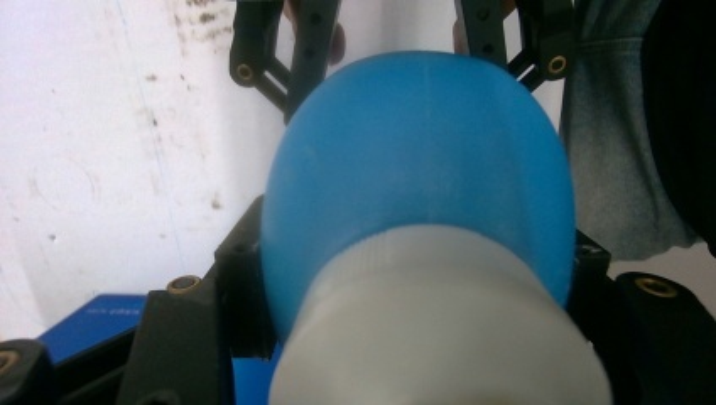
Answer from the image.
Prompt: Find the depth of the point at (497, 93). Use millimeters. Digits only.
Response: 84

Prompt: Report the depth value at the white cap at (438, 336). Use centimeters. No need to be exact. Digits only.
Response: 5

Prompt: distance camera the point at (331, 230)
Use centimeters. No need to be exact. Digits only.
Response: 8

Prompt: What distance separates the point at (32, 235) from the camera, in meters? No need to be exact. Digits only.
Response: 0.32

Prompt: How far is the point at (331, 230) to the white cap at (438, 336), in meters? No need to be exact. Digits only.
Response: 0.04

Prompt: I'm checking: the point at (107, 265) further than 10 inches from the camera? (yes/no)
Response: yes

